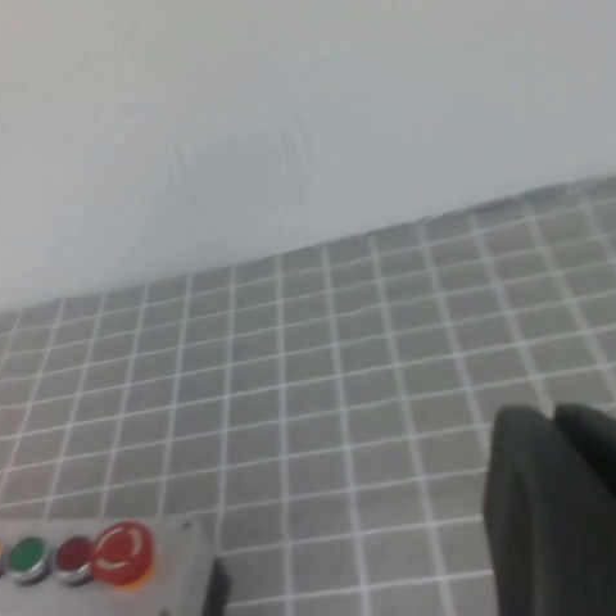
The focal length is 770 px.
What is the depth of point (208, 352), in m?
0.696
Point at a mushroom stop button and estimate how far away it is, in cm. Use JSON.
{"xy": [122, 549], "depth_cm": 44.1}
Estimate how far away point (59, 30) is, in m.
0.656
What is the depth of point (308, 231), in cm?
77.7
